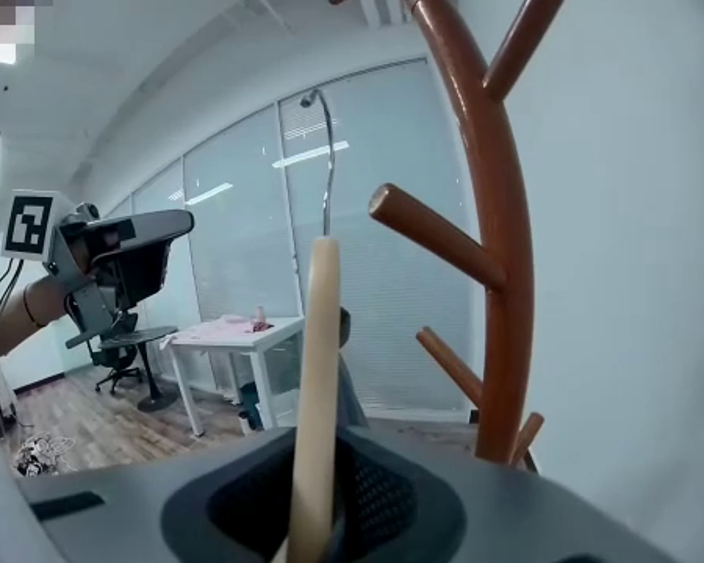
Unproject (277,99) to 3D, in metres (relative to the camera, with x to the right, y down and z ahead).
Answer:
(-0.454, -1.228, 1.346)

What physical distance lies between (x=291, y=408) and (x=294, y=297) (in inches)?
26.37

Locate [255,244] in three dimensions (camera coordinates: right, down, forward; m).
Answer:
(-0.614, -0.248, 1.449)

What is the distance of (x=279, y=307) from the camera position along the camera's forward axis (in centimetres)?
143.7

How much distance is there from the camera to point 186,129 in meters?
1.554

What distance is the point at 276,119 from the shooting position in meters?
1.363

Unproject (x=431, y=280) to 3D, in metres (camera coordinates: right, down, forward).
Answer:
(0.411, -0.008, 1.221)

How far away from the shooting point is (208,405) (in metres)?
1.438

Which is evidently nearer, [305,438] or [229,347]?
[305,438]

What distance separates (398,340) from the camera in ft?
4.186

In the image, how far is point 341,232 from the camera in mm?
1317

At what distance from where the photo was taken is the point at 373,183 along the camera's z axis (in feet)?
4.149

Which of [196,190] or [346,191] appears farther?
[196,190]

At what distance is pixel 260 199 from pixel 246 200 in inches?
4.59

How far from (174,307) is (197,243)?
0.648 m

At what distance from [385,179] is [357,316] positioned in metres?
0.769

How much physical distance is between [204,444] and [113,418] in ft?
3.309

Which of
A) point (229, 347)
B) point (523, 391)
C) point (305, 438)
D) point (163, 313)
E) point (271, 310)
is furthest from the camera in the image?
point (163, 313)

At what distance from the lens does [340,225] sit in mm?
1318

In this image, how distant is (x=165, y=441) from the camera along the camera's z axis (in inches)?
38.49

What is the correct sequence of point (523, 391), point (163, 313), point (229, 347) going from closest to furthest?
point (523, 391), point (229, 347), point (163, 313)

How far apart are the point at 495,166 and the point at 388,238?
1.159m

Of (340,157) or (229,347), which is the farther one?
(340,157)
